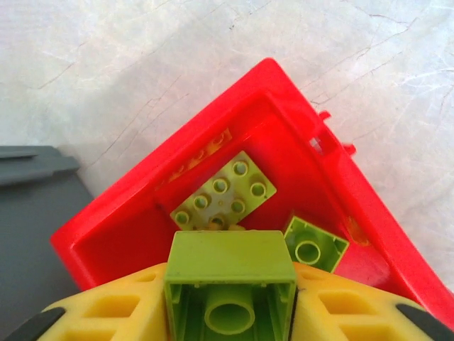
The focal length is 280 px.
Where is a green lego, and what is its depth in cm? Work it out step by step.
Position in the image: (230, 280)
Endpoints: (164, 285), (295, 285)
Size in pixels = 295 - 164 = 131 px
Actual size ≈ 3.3 cm
Depth = focal length · actual size / size in pixels = 280 · 3.3 / 131 = 7.1 cm
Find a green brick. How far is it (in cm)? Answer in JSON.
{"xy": [313, 246], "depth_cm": 14.9}
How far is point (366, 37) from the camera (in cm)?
15.3
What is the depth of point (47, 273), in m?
0.132
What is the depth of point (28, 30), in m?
0.200
